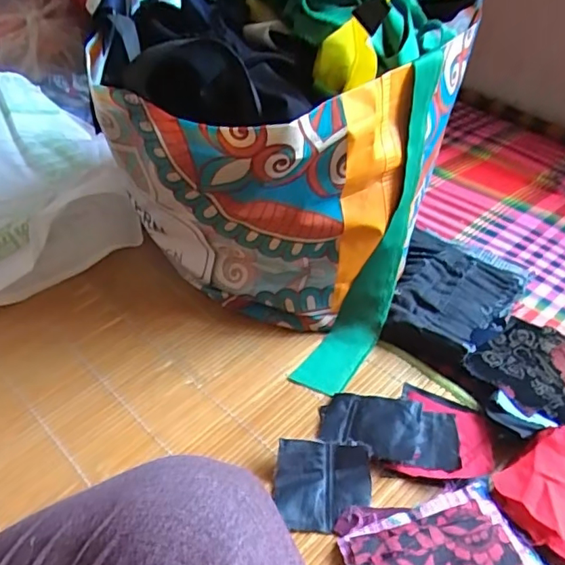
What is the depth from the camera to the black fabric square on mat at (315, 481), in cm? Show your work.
Opposite edges: (273, 486), (371, 486)
Real size across the line of sight ≈ 7.7 cm
Size in pixels = 371 - 273 = 98 px
Focal length ≈ 530 px
Depth = focal length · real size / size in pixels = 530 · 7.7 / 98 = 41.6 cm
